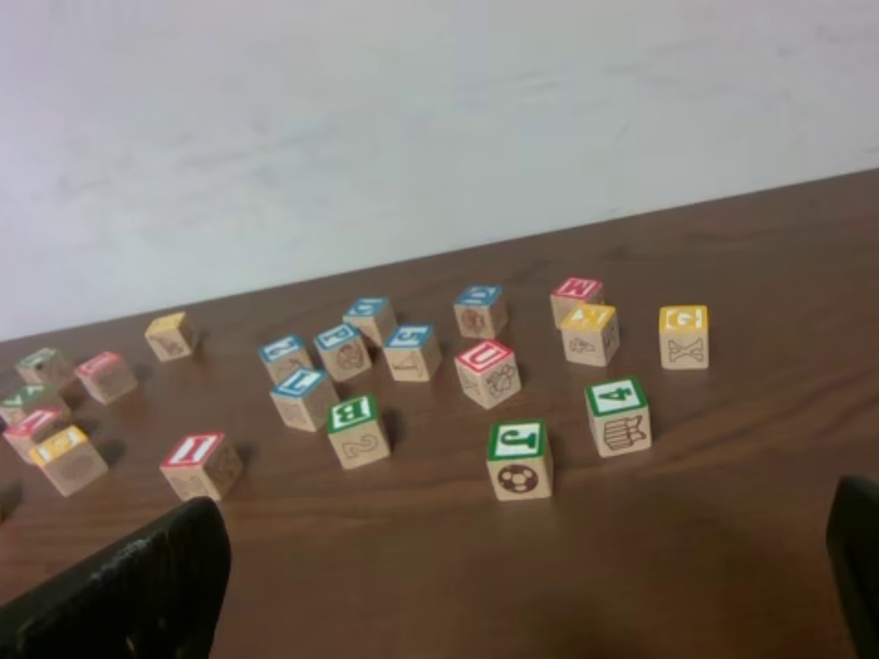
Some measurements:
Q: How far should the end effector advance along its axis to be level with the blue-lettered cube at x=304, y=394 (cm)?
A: 26.6 centimetres
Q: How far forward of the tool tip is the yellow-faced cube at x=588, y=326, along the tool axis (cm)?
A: 29.0 centimetres
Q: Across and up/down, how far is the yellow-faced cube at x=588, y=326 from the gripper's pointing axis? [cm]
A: right by 4.9 centimetres; down by 9.4 centimetres
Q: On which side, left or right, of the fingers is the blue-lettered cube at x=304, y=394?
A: left
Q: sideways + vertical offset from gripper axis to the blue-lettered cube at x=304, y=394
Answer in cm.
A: left by 13.9 centimetres; down by 13.3 centimetres
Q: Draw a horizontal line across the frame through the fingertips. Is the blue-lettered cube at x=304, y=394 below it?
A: no
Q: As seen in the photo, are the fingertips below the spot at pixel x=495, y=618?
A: no
